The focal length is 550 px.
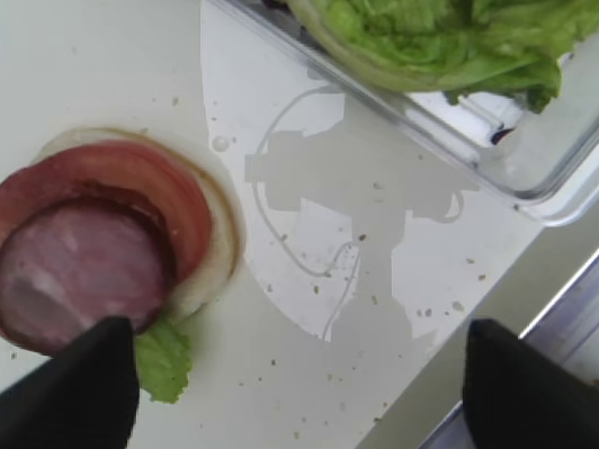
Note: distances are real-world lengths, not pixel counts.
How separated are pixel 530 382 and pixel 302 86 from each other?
5.39 inches

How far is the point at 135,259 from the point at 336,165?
79mm

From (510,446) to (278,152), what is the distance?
13.4cm

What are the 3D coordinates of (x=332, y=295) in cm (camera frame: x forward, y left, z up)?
(21.9, -1.3, -2.8)

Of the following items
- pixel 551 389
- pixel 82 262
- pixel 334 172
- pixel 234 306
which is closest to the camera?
pixel 551 389

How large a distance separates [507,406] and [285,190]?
5.01 inches

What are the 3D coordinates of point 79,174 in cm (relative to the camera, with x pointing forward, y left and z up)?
(18.9, 7.6, 1.7)

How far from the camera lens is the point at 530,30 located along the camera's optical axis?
0.162 m

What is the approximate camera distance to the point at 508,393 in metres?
0.097

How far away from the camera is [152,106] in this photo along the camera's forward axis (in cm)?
20.7

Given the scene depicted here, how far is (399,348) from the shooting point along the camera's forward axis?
222mm

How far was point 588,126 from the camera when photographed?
188 mm

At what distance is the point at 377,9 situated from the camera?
170 millimetres

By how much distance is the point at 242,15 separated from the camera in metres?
0.193

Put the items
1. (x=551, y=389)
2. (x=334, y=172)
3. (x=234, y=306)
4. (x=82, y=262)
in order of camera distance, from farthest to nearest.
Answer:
(x=234, y=306) → (x=334, y=172) → (x=82, y=262) → (x=551, y=389)

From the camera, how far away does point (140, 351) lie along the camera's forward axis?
0.215m

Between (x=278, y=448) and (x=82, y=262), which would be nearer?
(x=82, y=262)

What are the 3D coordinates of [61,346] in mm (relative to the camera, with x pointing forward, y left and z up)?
(192, 82, -42)

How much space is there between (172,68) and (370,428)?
166 mm

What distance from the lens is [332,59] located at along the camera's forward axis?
19.3 cm

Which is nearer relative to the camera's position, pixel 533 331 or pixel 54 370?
pixel 54 370

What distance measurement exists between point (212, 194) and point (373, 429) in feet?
0.394

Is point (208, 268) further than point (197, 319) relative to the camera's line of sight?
No
